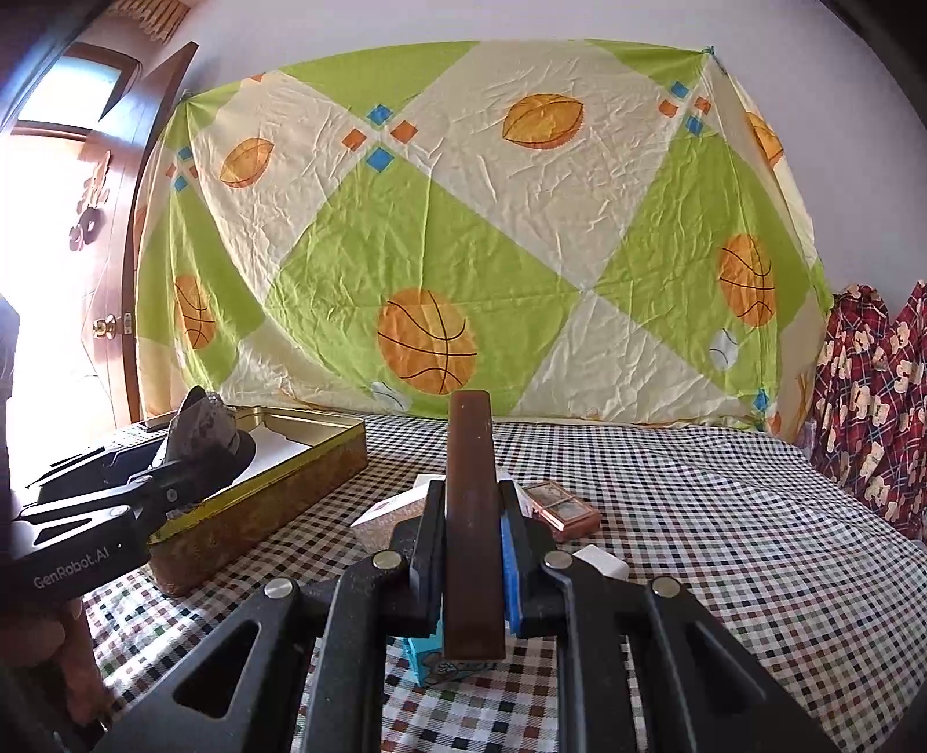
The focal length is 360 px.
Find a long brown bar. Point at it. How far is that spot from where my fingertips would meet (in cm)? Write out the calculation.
Where the fingertips would meet: pixel (470, 497), depth ≈ 12.9 cm
Long brown bar: pixel (474, 607), depth ≈ 8.0 cm
Forward = object depth − fingertip depth = 8.0 − 12.9 = -4.9 cm
Right of the fingertips ≈ 0.1 cm
Down from the fingertips ≈ 1.7 cm
Total distance = √(forward² + right² + down²) = √((-4.9)² + 0.1² + 1.7²) = 5.2 cm
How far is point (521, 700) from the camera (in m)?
0.118
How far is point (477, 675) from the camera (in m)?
0.134
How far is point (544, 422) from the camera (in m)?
0.541
